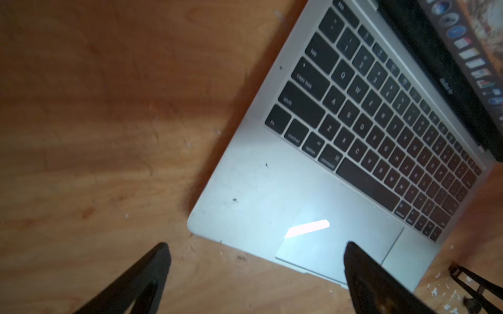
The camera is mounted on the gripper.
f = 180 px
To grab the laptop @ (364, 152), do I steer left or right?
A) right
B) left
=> A
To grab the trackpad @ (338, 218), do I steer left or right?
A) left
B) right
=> B
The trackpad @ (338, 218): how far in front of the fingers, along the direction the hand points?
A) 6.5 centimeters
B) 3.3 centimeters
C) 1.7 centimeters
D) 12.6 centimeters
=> A
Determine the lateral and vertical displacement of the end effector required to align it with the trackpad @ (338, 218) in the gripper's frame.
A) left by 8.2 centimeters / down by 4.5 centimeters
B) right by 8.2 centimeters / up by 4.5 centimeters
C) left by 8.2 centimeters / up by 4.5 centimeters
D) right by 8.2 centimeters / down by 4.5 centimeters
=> D
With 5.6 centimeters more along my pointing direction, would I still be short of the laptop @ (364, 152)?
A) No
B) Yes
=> B
